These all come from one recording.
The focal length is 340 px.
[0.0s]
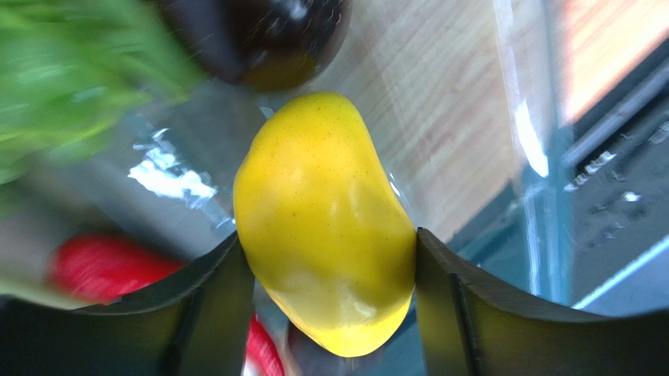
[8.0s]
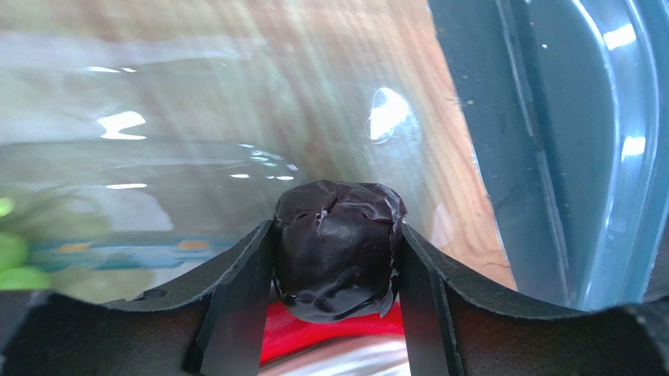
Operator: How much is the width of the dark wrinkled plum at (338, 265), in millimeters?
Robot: 46
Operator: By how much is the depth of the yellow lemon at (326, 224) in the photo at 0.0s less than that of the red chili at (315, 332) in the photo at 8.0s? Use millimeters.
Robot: 65
